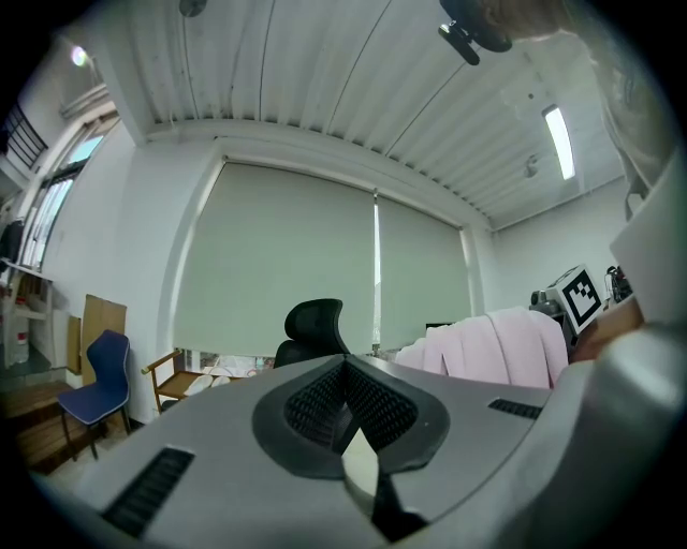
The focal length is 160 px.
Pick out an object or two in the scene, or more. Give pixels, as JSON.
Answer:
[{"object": "pink garment", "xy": [505, 349]}]

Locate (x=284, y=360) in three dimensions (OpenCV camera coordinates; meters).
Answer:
(-0.250, 0.366, 0.619)

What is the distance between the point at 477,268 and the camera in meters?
2.231

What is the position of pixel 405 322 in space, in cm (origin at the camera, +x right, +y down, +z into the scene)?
(66.9, 51.9, 167.1)

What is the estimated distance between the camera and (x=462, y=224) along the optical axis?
8.124 ft

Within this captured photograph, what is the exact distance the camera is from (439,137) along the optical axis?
4.517 feet

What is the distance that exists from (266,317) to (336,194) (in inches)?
57.23

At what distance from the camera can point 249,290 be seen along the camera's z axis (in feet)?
3.939

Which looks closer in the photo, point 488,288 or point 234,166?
point 234,166

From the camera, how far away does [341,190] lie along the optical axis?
5.751ft

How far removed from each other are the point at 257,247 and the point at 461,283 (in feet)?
9.083

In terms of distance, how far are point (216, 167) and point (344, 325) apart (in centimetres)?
204.2

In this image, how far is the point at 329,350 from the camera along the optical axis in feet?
1.491

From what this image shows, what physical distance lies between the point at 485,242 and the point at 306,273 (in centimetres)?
332.1

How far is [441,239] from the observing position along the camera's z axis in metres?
2.246

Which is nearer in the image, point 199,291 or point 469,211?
point 199,291

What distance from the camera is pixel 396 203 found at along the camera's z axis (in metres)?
2.031

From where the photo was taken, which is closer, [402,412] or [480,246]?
[402,412]
